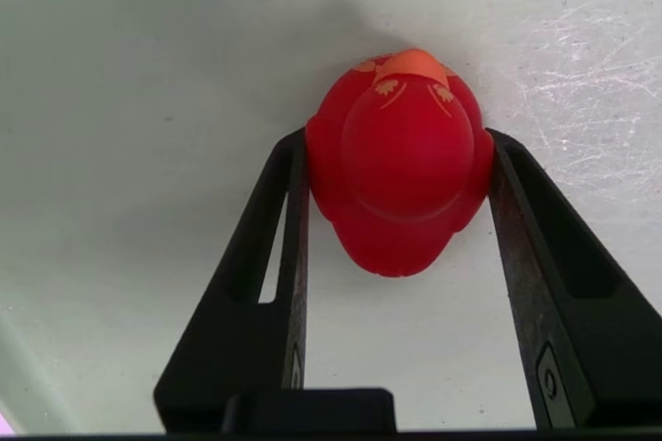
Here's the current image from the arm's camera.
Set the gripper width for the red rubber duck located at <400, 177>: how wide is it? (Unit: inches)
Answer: It's about 1.6 inches across.
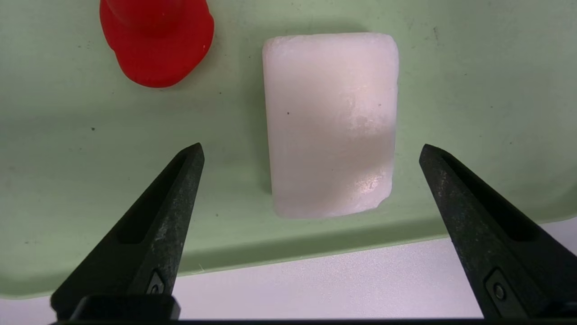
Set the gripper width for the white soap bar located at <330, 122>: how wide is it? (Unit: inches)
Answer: It's about 2.3 inches across.
